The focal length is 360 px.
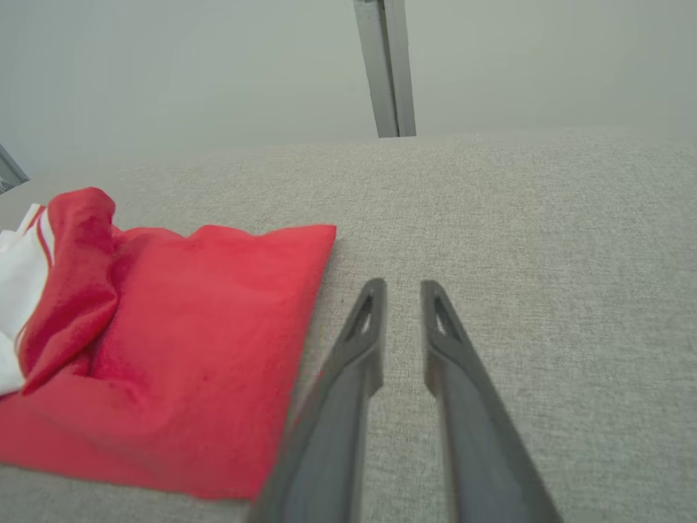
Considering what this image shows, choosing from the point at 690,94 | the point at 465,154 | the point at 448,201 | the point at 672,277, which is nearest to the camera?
the point at 672,277

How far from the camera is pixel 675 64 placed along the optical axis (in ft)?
1.551

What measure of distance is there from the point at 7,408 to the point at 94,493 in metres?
0.073

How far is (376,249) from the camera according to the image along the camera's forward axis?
0.240 meters

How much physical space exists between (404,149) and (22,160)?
1098 mm

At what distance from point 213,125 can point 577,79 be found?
68.4 cm

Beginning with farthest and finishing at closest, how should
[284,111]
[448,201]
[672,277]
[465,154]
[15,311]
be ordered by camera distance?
1. [284,111]
2. [465,154]
3. [448,201]
4. [15,311]
5. [672,277]

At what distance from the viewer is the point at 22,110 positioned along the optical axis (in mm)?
871

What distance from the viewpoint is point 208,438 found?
14.2 cm

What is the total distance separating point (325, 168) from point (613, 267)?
26.8cm

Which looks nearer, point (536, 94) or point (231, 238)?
point (231, 238)

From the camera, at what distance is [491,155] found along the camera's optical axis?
0.309 m

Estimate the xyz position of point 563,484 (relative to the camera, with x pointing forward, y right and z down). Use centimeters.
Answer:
(12.0, 7.7, 8.1)

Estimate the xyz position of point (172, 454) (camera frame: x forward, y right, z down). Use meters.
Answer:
(0.139, -0.065, 0.072)

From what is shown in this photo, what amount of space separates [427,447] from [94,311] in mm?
173

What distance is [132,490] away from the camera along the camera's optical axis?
16.3cm

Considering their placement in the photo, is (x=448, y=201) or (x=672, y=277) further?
(x=448, y=201)

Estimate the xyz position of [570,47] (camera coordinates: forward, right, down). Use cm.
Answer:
(50.5, 33.9, -33.0)

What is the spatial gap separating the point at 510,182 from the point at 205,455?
25.6 centimetres

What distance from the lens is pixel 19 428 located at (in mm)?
186

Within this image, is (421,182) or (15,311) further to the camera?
(421,182)

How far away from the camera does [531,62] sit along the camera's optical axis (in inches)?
21.02

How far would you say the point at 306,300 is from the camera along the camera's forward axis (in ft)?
0.624
